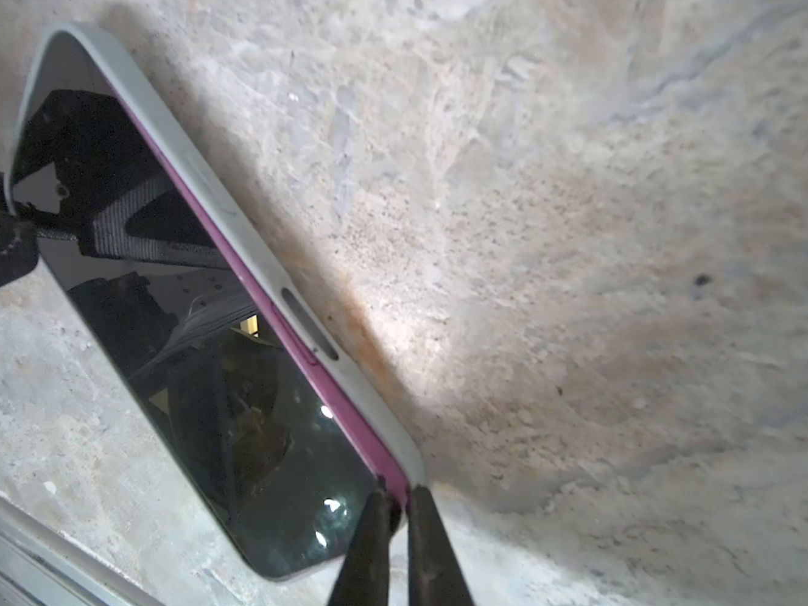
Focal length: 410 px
Sideways distance, fingertips to the pink strip near column 369, row 446? left 0.4 centimeters
How far do I need to slide sideways to line up with the phone near column 280, row 430? left 2.9 centimeters
How far up or down in the gripper frame must the TCP shift to be aligned with the pink strip near column 369, row 446? up 1.2 centimeters
How far should the end effector advance along its axis to be level with the phone near column 280, row 430? approximately 2.2 centimeters
What's the distance to the pink strip near column 369, row 446 from the camera position? approximately 9.6 centimeters
